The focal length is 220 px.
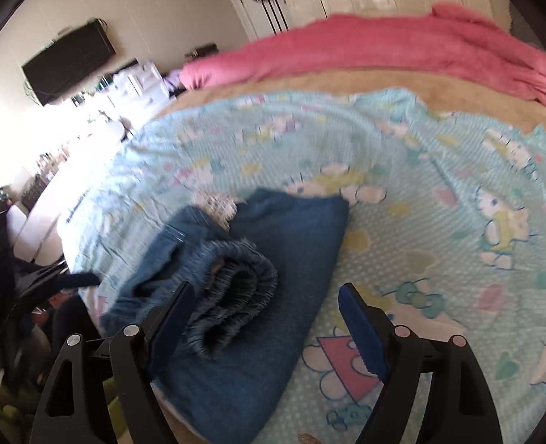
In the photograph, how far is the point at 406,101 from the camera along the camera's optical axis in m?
0.268

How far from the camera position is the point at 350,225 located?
199mm

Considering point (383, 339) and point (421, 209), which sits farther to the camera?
point (421, 209)

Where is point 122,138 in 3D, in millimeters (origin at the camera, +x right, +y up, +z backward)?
(-1075, 613, -1242)

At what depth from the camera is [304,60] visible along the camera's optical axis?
545 mm

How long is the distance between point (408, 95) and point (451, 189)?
0.594 feet

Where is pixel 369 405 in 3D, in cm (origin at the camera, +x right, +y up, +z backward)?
(6.5, -11.9, -9.7)

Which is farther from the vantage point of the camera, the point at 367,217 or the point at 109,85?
the point at 109,85

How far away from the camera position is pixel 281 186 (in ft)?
0.877

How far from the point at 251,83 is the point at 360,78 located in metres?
0.361

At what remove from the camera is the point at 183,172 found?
38.2cm

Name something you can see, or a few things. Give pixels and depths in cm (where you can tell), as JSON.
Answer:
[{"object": "pants", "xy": [254, 305], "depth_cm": 15.8}, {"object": "dark screen", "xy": [66, 70]}]

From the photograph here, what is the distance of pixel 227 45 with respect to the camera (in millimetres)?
2253

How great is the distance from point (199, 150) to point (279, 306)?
0.362 meters

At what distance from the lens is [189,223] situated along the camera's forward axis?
0.214 m

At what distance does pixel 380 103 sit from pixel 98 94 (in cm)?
174.0

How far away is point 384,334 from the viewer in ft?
0.222

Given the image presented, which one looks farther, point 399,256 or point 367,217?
point 367,217
